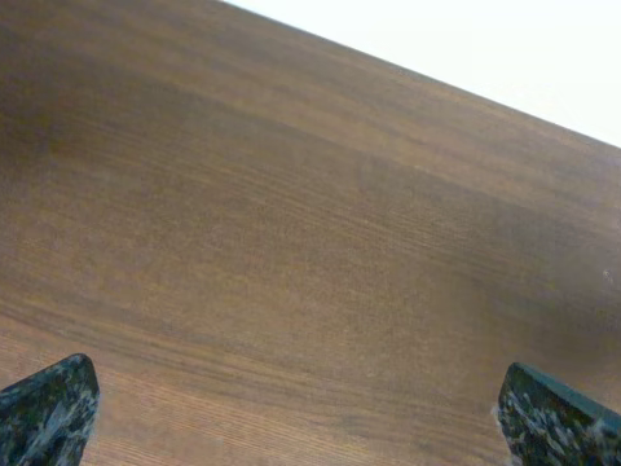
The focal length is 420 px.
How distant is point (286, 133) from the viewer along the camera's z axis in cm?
44.7

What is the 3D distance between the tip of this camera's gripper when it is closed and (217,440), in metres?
0.261

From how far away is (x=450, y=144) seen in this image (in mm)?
489

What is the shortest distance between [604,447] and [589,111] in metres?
0.572

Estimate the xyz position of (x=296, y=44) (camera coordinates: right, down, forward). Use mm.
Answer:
(-16, -227, 504)

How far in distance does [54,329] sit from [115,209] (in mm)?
111

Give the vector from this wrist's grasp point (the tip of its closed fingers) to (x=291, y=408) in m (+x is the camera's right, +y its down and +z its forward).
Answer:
(-0.013, 0.107, 0.240)

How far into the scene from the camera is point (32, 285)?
332mm

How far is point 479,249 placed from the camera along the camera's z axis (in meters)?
0.437

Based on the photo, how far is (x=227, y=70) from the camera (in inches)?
18.34

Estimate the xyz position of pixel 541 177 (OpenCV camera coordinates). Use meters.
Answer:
(0.274, -0.065, 0.498)

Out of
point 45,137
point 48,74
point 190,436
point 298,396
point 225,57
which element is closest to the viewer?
point 190,436

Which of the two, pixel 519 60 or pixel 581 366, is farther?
pixel 519 60

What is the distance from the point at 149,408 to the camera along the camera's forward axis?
0.314 m

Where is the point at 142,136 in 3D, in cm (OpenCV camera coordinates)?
(-16.4, -9.4, 40.9)

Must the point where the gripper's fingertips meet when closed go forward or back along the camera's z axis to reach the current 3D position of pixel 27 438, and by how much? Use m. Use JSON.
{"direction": "back", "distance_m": 0.025}

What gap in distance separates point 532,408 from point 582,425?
0.014 metres

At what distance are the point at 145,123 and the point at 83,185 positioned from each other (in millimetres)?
87

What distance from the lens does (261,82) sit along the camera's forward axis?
46.9 cm

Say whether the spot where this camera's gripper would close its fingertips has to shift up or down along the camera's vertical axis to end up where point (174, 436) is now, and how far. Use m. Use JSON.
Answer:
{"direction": "down", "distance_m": 0.118}

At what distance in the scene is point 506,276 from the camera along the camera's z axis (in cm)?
43.0

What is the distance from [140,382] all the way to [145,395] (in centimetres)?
1.1

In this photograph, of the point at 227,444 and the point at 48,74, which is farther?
the point at 48,74

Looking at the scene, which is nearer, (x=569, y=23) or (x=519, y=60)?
(x=569, y=23)

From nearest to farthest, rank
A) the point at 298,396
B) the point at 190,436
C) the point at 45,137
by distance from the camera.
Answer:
the point at 190,436, the point at 298,396, the point at 45,137

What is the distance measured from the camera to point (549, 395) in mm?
79

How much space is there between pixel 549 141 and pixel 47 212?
56.1cm
